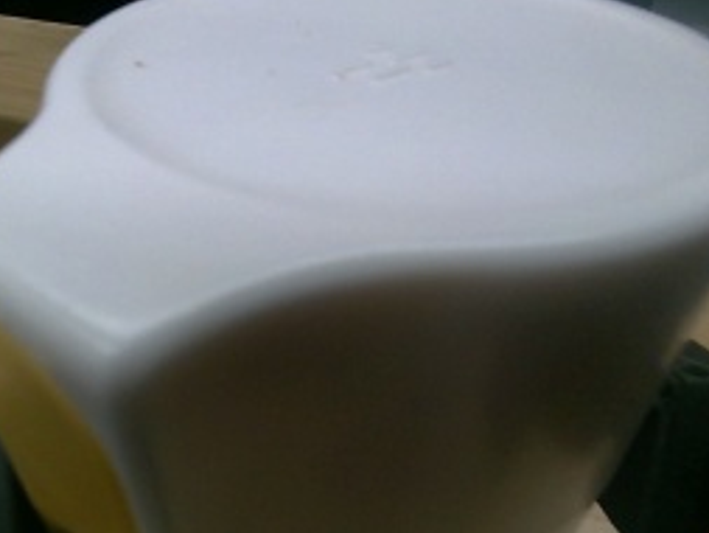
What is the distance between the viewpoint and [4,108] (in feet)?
1.278

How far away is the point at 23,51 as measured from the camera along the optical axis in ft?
1.542

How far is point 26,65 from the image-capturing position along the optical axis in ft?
1.474

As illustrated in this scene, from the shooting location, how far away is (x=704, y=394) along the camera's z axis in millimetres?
77

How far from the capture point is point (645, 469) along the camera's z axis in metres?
0.080
